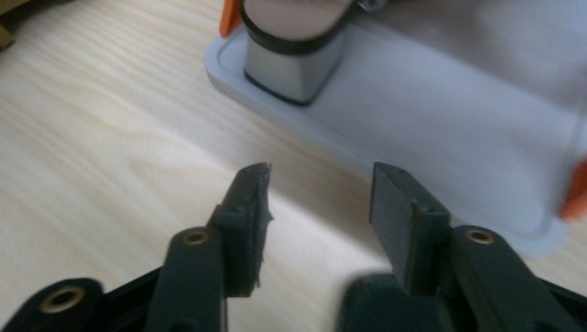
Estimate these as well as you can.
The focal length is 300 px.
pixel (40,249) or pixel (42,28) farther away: pixel (42,28)
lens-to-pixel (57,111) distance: 20.0 centimeters
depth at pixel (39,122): 19.7 centimeters
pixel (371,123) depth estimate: 18.3 centimeters
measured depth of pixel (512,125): 18.4 centimeters
